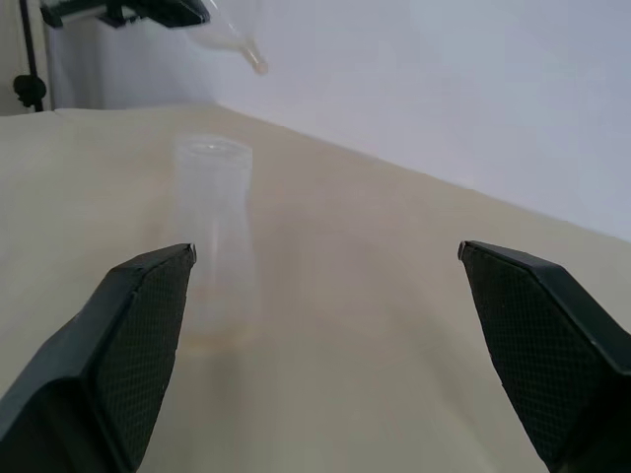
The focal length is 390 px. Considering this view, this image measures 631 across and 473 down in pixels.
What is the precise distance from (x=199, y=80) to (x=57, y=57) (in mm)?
425

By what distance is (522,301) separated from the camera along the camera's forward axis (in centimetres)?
7.5

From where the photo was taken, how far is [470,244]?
3.80 inches

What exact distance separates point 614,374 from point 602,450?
0.54 inches

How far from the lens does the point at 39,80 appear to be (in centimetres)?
88.9

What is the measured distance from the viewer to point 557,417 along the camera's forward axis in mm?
66

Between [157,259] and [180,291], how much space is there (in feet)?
0.05

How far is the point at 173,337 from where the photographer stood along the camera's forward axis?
86 millimetres

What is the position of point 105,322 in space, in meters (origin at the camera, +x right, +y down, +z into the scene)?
(-0.033, 0.014, 0.062)

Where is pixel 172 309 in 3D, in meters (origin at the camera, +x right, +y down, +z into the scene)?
(-0.030, 0.016, 0.085)

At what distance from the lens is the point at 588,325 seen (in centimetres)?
6.2

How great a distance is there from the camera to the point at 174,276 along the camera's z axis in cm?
8.5

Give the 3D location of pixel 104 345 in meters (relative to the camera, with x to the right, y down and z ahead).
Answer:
(-0.032, 0.017, 0.059)

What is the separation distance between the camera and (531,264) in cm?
7.5

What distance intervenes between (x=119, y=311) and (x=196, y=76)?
2.746ft

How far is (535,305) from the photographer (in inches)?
2.79

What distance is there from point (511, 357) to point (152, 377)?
71 mm
